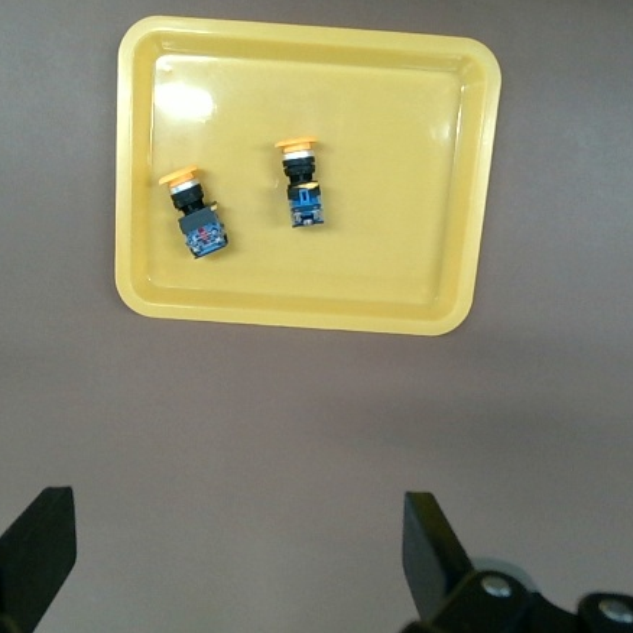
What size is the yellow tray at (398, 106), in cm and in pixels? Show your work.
Actual size ≈ 33.5 cm
Edge pixels: (117, 163), (486, 188)
Size in the image = sqrt((486 - 117)^2 + (188 - 163)^2) = 370 px
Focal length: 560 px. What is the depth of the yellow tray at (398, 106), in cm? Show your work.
Depth = focal length * actual size / size in the image = 560 * 33.5 / 370 = 50.7 cm
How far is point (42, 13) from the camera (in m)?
0.50
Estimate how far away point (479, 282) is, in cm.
54.3
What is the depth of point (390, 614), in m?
0.61
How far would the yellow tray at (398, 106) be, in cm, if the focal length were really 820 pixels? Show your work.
Depth = focal length * actual size / size in the image = 820 * 33.5 / 370 = 74.2 cm
